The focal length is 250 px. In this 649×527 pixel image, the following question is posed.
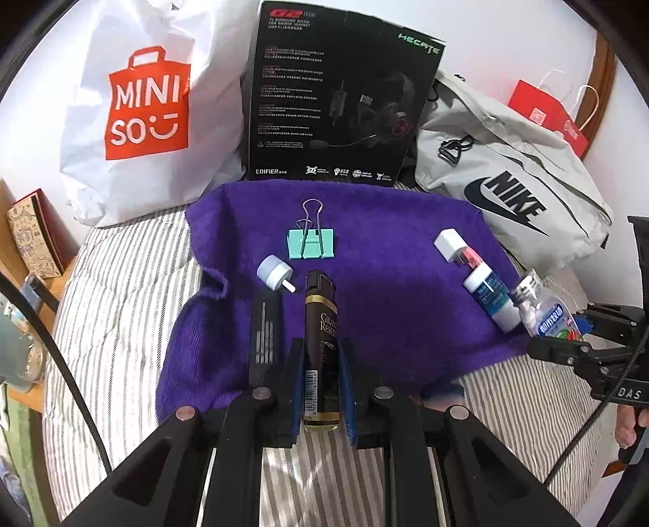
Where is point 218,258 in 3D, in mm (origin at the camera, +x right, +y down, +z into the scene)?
(-78, -17, 179)

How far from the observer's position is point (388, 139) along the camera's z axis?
10.81 inches

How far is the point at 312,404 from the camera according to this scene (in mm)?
100

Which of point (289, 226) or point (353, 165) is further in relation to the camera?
point (353, 165)

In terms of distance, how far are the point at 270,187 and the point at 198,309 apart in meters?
0.15

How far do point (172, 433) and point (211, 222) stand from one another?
17.8cm

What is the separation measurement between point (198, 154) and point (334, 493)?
0.31 m

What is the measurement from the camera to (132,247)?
0.21 metres

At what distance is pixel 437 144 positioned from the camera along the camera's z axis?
0.926ft

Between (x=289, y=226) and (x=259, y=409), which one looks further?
(x=289, y=226)

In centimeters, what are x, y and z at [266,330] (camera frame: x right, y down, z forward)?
(-3.8, 3.5, 17.1)

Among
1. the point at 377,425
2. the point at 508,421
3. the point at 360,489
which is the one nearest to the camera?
the point at 377,425

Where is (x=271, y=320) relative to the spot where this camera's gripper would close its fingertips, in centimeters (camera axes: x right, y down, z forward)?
(-3.6, -0.7, 4.6)

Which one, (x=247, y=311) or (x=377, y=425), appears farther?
(x=247, y=311)

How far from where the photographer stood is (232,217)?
0.23 meters

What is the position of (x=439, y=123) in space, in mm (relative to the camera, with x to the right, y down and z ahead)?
(161, -214, 260)

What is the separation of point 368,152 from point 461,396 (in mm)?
292

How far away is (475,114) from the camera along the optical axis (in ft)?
0.67

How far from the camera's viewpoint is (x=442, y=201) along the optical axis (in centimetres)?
28.6

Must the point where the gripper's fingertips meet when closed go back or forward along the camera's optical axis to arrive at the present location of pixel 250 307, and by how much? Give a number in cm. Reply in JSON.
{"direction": "forward", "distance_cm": 6.0}

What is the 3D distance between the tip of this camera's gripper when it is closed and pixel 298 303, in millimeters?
73

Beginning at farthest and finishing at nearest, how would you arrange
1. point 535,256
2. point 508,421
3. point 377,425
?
point 535,256
point 508,421
point 377,425

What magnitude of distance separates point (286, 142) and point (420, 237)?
0.20 meters

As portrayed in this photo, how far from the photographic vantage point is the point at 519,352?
0.641 ft

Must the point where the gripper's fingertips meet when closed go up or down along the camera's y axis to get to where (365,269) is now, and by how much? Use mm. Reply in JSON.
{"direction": "up", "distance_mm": 46}

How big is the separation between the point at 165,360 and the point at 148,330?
0.221 feet

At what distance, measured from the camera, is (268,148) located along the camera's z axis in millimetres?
262
